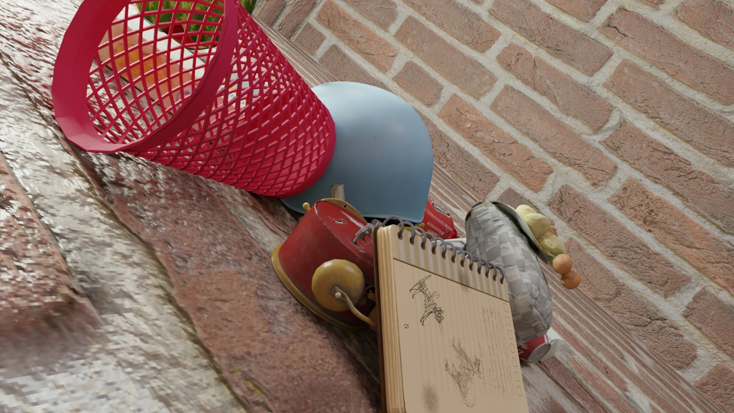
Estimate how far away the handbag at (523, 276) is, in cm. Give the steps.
Edges: (478, 202), (547, 331)
Physical size ≈ 18.5 cm
Size in pixels = √((547 - 478)² + (331 - 202)²) = 146 px
Focal length ≈ 530 px
Distance = focal length × physical size / size in pixels = 530 × 18.5 / 146 = 67.2 cm
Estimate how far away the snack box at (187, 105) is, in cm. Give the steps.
Edges: (234, 0), (89, 149)
Physical size ≈ 26.4 cm
Size in pixels = √((234 - 89)² + (149 - 0)²) = 208 px
Distance = focal length × physical size / size in pixels = 530 × 26.4 / 208 = 67.3 cm
